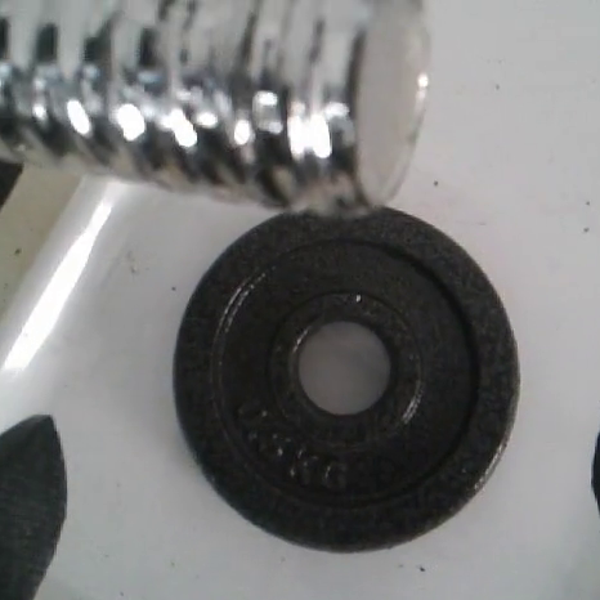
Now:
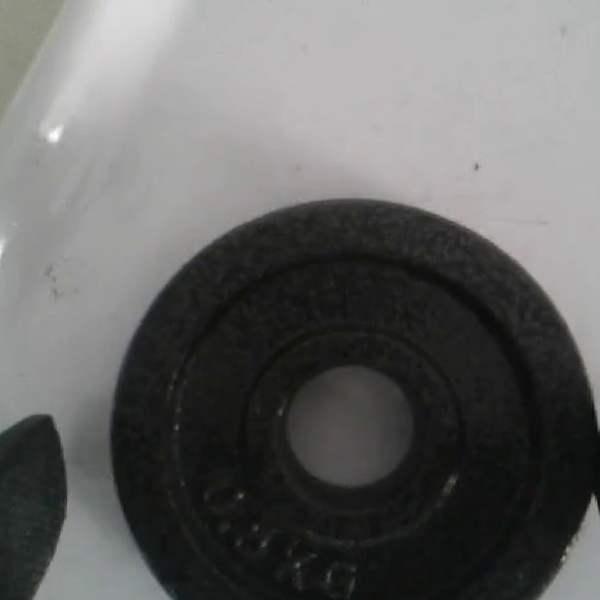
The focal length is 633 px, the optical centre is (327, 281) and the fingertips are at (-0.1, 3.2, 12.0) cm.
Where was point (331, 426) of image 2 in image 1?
[329, 369]
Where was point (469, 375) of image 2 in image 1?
[427, 327]
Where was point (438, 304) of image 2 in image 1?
[406, 276]
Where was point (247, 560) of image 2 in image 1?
[268, 461]
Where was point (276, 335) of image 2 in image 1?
[291, 297]
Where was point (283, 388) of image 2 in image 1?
[297, 332]
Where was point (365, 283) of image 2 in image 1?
[355, 260]
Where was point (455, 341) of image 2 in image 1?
[418, 302]
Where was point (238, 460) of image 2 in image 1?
[264, 385]
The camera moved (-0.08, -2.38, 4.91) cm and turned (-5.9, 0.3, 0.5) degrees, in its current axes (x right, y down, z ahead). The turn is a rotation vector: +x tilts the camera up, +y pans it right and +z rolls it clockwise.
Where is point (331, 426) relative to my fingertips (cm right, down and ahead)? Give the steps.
In image 1: (329, 369)
Lens distortion: small
Without the rotation = (329, 369) rotated by (5.9, -0.3, -0.5) degrees = (326, 303)
Disparity in y = 303 − 426 = -123 px
Pixels from centre = 303 − 281 = 22 px
Depth = (focal length × move down − pixels from centre × move ahead) / disparity = (633 × (-2.38) − 22 × 4.91) / (-123) = (-1506.54 − 108.02) / (-123) = -1614.56 / (-123) = 13.1 cm
Right of the camera = (x − centre x) × depth / focal length = (331 − 327) × 13.1 / 633 = 0.1 cm
Down from the camera = (y − centre y) × depth / focal length = (426 − 281) × 13.1 / 633 = 3.0 cm
Offset = (right, down, depth) − fingertips = (0.1, 3.0, 13.1) − (-0.1, 3.2, 12.0) = (0.2, -0.2, 1.1) cm
Would closing now pinch that exact spot? maybe
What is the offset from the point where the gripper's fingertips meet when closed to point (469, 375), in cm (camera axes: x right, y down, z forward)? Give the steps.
In image 1: (427, 327)
Lens distortion: small
Without the rotation = (427, 327) rotated by (5.9, -0.3, -0.5) degrees = (424, 261)
Disparity in y = 261 − 375 = -114 px
Pixels from centre = 261 − 281 = -20 px
Depth = (focal length × move down − pixels from centre × move ahead) / disparity = (633 × (-2.38) − (-20) × 4.91) / (-114) = (-1506.54 − (-98.2)) / (-114) = -1408.34 / (-114) = 12.4 cm
Right of the camera = (x − centre x) × depth / focal length = (469 − 327) × 12.4 / 633 = 2.8 cm
Down from the camera = (y − centre y) × depth / focal length = (375 − 281) × 12.4 / 633 = 1.8 cm
Offset = (right, down, depth) − fingertips = (2.8, 1.8, 12.4) − (-0.1, 3.2, 12.0) = (2.9, -1.4, 0.4) cm
Would closing now pinch that exact spot? maybe
